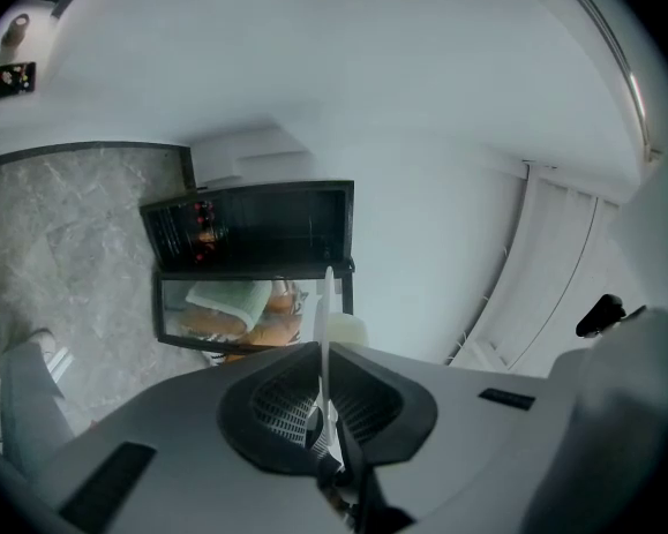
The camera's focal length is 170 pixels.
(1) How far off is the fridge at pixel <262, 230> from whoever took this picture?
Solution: Approx. 92.3 centimeters.
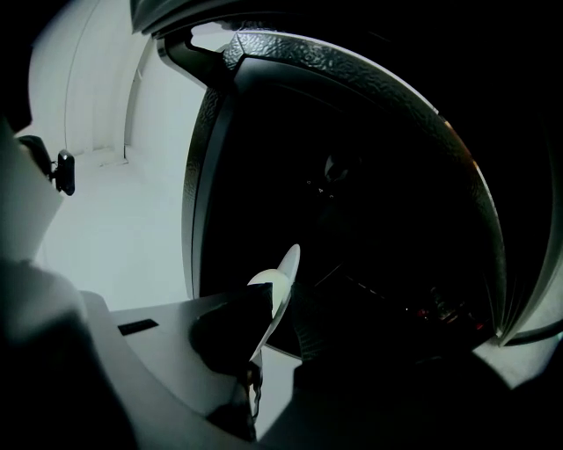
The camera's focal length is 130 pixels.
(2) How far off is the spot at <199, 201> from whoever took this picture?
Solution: Approx. 9.3 centimeters.
